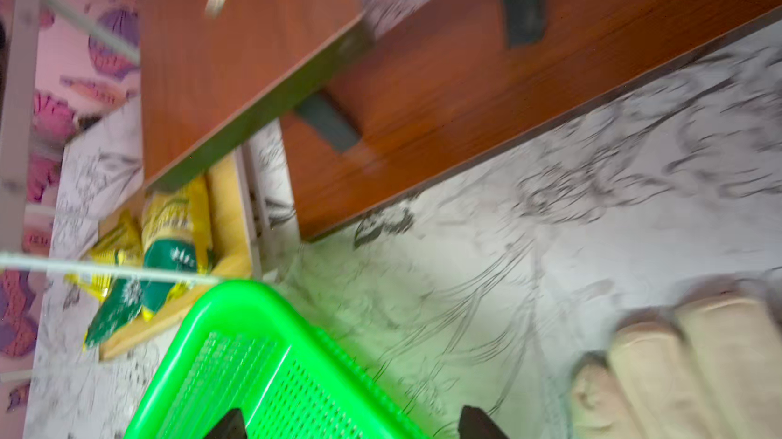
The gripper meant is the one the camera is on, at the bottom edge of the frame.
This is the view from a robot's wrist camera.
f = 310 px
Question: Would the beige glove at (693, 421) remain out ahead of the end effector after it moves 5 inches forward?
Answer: no

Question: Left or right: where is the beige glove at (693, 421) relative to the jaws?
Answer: right

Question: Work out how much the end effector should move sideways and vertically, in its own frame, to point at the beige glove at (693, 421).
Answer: right 7.0 inches / down 2.4 inches

